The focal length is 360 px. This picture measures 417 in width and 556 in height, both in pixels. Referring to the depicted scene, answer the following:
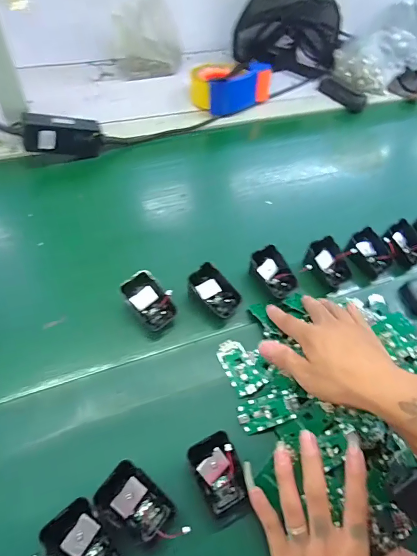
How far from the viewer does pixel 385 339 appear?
416 mm

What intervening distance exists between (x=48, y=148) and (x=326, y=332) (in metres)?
0.490

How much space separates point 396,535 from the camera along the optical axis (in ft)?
1.136

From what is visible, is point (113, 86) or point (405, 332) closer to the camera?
point (405, 332)

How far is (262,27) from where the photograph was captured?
0.869 m

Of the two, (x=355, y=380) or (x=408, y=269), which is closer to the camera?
(x=355, y=380)

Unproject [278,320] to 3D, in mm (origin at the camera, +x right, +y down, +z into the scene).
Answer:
(82, 50, 424)

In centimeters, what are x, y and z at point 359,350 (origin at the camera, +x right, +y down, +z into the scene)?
(14.7, 7.1, 35.2)

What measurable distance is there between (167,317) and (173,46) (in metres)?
0.609

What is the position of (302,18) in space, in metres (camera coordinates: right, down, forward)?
(0.213, -0.589, 0.823)

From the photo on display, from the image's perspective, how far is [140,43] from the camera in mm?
716

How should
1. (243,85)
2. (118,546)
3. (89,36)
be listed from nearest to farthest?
(118,546) < (243,85) < (89,36)

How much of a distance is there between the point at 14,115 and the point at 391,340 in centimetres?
61.2

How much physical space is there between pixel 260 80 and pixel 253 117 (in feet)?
0.234

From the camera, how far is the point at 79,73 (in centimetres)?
76.4

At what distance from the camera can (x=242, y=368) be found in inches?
16.42

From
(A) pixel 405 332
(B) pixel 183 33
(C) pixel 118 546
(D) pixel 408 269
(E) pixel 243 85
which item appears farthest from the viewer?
(B) pixel 183 33

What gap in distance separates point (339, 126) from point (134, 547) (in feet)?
2.936

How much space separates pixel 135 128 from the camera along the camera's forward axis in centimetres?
63.7

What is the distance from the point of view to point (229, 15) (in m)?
1.124

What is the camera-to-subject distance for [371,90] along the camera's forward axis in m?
0.815

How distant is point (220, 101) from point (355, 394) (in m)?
0.583

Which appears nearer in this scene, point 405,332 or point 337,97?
point 405,332
